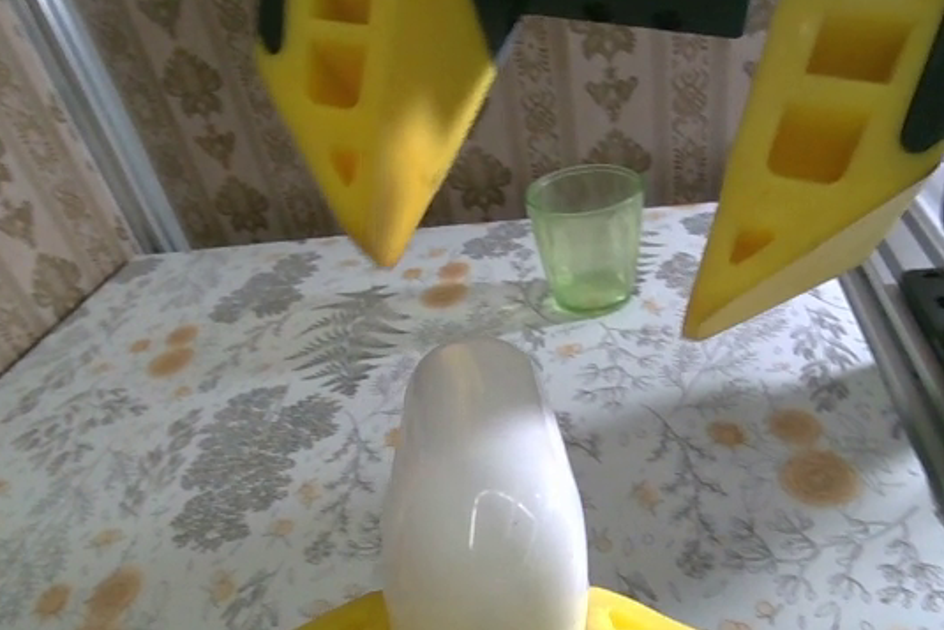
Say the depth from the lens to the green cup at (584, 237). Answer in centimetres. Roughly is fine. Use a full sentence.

In this image, the depth of the green cup at (584, 237) is roughly 47 cm.

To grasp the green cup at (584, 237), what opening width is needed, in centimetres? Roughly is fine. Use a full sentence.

The true width of the green cup at (584, 237) is 8 cm.

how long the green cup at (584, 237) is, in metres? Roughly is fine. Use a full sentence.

The object referred to as the green cup at (584, 237) is roughly 0.11 m long.

